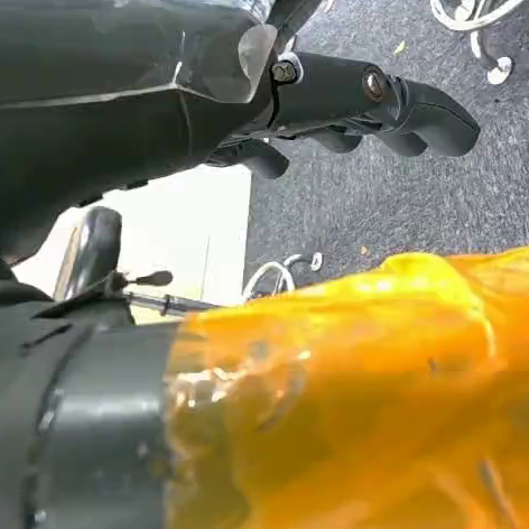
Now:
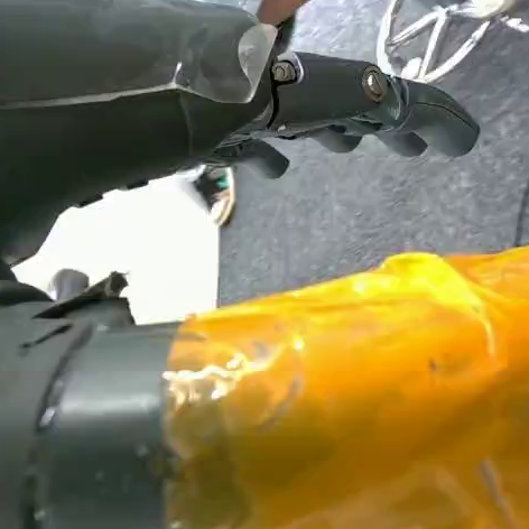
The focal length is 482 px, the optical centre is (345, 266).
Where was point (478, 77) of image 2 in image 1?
out of view
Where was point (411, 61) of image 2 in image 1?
[465, 0]
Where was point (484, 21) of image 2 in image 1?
out of view
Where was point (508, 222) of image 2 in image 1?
out of view
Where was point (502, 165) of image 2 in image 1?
out of view
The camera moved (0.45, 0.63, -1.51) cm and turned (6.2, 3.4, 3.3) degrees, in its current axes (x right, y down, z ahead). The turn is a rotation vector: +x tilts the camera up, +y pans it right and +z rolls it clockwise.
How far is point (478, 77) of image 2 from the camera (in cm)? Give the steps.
Match in image 1: out of view, so can't triangulate
Depth ≈ 47.8 cm
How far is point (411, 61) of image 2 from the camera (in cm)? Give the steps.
Match in image 1: (465, 0)
Lens distortion: small
With the camera's turn undone = (465, 0) rotated by (-6.2, -3.4, -3.3) degrees = (417, 62)
Disparity in x = 417 - 411 = 6 px, too small to triangulate
Depth ≈ 51.8 cm
